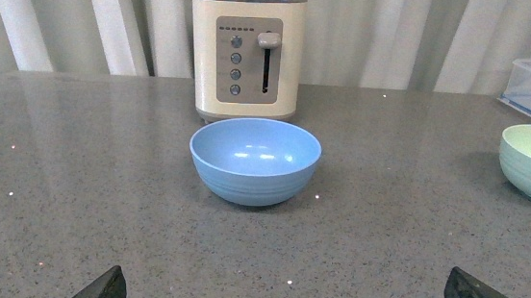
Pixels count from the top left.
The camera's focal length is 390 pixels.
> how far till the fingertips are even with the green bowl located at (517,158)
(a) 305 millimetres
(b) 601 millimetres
a
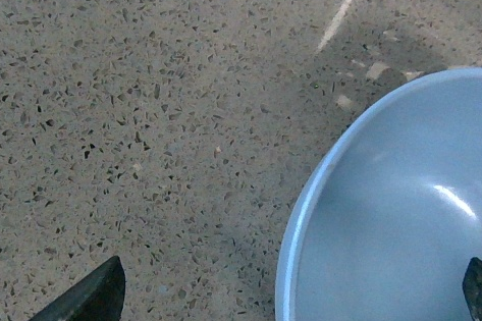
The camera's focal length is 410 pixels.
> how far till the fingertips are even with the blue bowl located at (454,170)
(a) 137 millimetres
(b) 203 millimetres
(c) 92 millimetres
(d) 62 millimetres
d
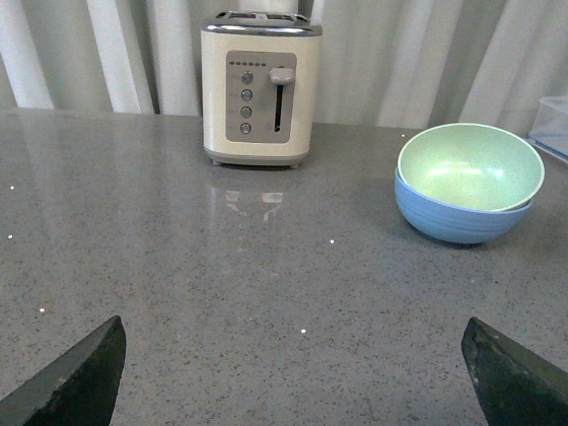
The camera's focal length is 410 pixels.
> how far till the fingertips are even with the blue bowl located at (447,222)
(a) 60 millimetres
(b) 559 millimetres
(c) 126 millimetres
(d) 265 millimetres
d
